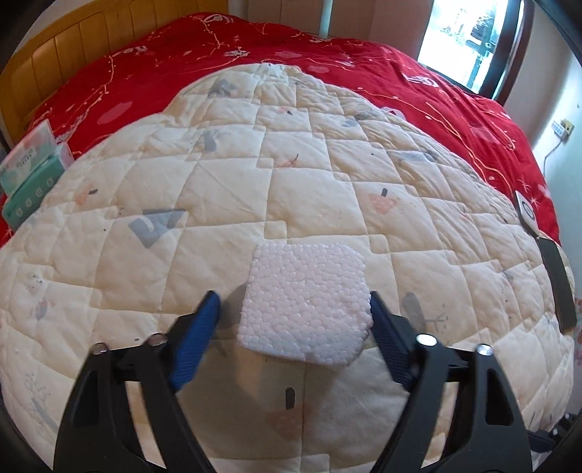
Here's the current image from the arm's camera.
> The red bedspread at column 254, row 54 or the cream quilt at column 218, row 203: which one is farther away from the camera?
A: the cream quilt
B: the red bedspread
B
> Identify the one closer to the camera: the point at column 473, row 252 or the white foam block at column 306, row 302.
A: the white foam block at column 306, row 302
B: the point at column 473, row 252
A
> Which object lies further away from the lens, the point at column 238, row 233 or the point at column 147, row 166?
A: the point at column 238, row 233
B: the point at column 147, row 166
B
> Let me know the depth of the point at column 366, row 400.
A: 159 mm
B: 98 mm
C: 61 mm
D: 37 mm
B
> Need depth of the point at column 389, row 258 from the camera.
A: 292 mm
B: 153 mm
B
> Please tell me the depth of the point at column 287, row 140 as seen from the camera.
A: 984 mm
B: 238 mm
C: 484 mm
B
